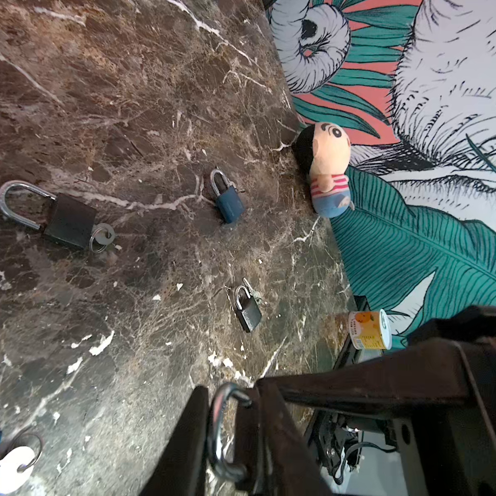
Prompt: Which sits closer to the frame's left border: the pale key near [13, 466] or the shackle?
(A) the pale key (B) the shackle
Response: A

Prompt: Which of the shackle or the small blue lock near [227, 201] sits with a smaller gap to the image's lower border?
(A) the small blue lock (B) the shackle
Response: B

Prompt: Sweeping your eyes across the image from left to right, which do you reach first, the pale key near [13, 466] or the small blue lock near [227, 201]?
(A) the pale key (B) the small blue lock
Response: A

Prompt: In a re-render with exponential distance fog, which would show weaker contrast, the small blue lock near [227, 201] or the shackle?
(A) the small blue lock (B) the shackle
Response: A

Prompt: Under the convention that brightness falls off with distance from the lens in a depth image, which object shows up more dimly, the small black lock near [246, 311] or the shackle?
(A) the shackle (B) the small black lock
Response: B

